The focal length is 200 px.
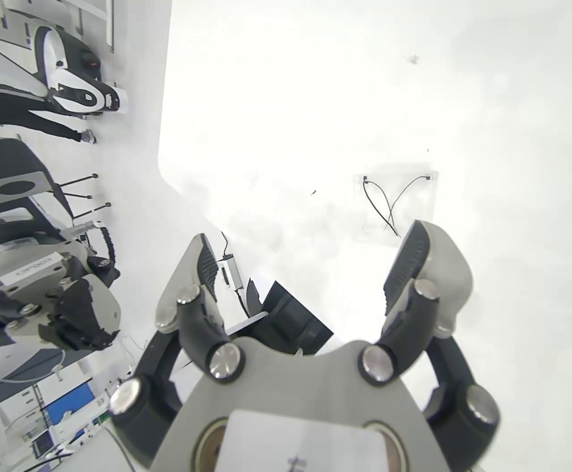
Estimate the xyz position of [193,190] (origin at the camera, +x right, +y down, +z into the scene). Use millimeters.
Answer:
(-277, -77, 499)

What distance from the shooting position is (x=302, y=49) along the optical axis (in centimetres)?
29.3

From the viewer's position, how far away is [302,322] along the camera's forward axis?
0.769 metres

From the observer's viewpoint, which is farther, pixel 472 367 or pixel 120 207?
pixel 120 207

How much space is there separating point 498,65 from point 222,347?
1.053ft

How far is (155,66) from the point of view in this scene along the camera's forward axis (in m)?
1.582

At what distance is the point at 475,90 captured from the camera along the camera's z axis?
0.209 meters

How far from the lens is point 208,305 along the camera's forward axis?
7.9cm

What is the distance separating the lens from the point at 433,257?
78mm

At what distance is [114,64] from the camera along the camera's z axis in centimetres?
190.4

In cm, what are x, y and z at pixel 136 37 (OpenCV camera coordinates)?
(-135.9, -149.6, 162.4)

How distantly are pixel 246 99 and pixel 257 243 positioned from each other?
0.278 m

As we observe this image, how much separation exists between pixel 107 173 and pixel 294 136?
10.894 ft

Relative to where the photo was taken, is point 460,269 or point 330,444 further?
point 460,269

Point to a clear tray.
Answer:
[425, 179]

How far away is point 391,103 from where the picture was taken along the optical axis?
25.0 cm

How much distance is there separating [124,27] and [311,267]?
105.35 inches

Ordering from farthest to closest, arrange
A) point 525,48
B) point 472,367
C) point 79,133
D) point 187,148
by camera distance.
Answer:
point 79,133 > point 187,148 > point 472,367 > point 525,48
